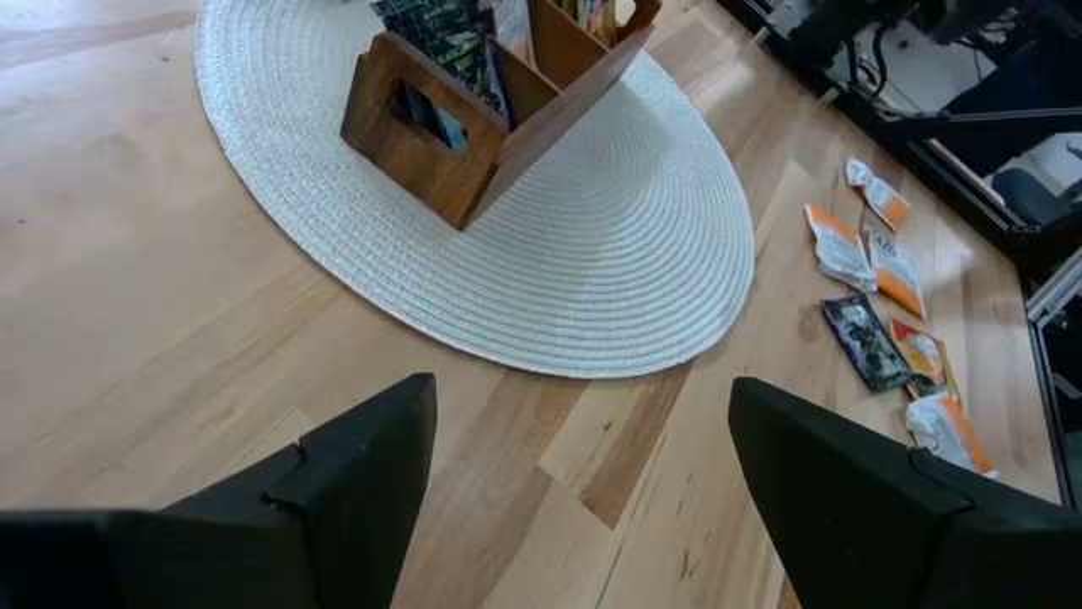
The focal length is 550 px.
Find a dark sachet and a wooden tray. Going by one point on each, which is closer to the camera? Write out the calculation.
Dark sachet: at (857, 329), depth ≈ 40.7 cm
Wooden tray: at (457, 180), depth ≈ 26.5 cm
Comparison: 26.5 < 40.7
Answer: wooden tray
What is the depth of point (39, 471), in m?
0.16
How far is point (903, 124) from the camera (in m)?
0.65
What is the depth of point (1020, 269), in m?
0.67
